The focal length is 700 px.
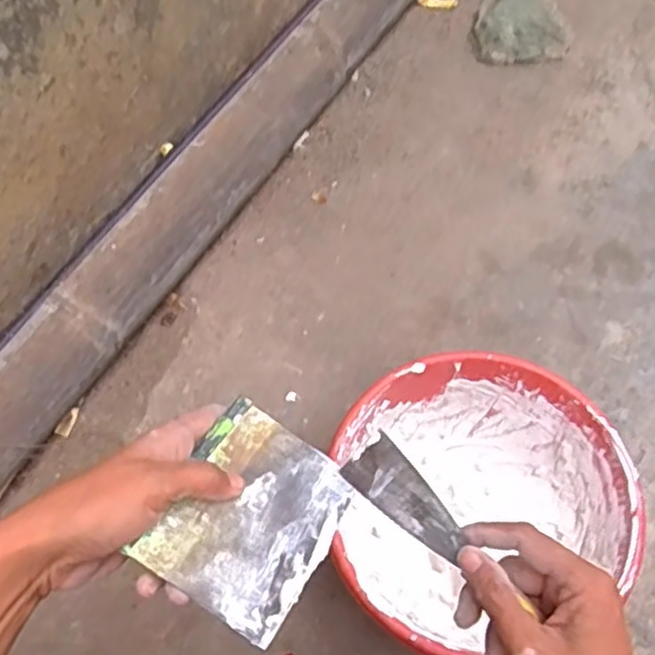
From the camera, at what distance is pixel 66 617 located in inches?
24.41

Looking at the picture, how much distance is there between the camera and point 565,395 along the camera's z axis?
2.037ft

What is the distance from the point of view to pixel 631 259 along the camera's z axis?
789 mm

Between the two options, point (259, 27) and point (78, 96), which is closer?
point (78, 96)

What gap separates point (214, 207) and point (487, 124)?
0.369 metres

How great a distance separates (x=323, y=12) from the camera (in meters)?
0.845

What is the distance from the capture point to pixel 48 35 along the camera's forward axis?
0.543 m

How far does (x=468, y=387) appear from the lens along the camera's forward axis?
0.663 metres

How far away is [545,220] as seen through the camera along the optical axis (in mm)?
812

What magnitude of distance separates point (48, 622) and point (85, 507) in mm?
377

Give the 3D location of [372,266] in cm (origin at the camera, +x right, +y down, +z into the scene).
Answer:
(5.1, -6.8, 78.5)

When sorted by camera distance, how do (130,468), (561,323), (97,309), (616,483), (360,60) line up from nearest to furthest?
(130,468) < (616,483) < (97,309) < (561,323) < (360,60)

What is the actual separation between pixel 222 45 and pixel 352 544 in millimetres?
537

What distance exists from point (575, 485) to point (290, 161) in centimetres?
48.3

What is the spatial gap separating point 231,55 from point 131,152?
0.563ft

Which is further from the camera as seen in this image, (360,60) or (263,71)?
(360,60)

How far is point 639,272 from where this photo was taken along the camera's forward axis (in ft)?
2.565

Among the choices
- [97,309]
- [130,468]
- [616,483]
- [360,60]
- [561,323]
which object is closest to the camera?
[130,468]

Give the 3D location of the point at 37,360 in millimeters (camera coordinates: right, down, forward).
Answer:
(-268, 31, 640)

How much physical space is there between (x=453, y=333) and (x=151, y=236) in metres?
0.330

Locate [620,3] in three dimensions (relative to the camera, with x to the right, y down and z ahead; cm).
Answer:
(39.9, -44.2, 97.5)

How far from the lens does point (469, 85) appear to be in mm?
908
